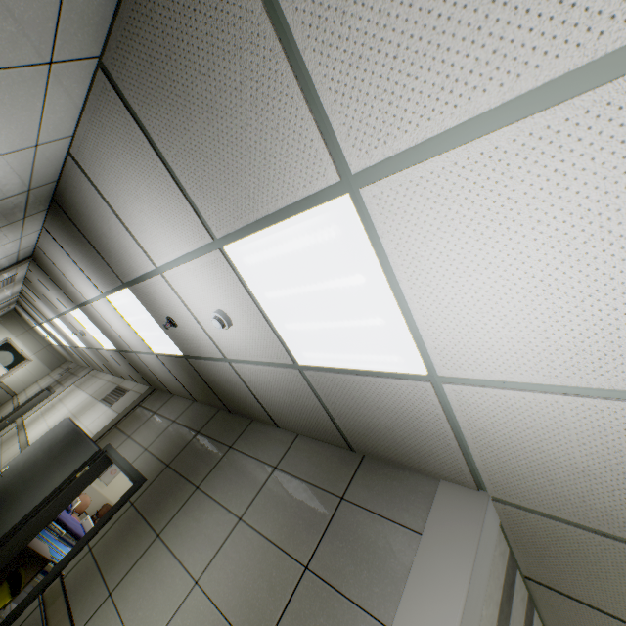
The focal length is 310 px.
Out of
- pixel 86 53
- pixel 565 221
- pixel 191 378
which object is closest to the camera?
pixel 565 221

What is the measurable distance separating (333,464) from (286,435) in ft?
2.39

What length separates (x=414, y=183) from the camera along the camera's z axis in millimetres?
1028

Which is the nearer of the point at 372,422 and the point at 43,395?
the point at 372,422

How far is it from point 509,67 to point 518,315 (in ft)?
2.43

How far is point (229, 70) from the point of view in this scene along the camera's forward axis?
3.77 ft

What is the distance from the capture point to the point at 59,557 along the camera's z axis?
5285 millimetres

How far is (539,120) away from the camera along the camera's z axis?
77cm

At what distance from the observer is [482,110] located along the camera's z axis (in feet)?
2.69

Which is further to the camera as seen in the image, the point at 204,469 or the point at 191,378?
the point at 191,378

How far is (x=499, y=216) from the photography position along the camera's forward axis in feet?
3.12

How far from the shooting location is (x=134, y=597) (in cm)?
252

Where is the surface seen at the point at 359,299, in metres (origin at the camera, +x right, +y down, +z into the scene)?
(0.22, -0.06, 1.50)

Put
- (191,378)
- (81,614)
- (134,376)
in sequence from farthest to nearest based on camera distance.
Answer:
(134,376) → (191,378) → (81,614)

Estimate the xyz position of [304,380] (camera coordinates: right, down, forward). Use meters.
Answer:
(-0.06, 0.51, 2.34)

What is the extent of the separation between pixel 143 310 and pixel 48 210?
4.47 ft

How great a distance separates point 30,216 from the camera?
10.3 ft

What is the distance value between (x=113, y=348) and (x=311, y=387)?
516 cm

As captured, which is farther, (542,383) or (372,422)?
(372,422)

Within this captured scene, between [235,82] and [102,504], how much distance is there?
13.4 meters

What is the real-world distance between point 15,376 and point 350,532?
1734 cm

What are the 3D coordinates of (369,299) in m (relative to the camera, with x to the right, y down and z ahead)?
(0.26, -0.06, 1.46)

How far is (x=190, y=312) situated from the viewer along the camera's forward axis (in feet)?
9.10
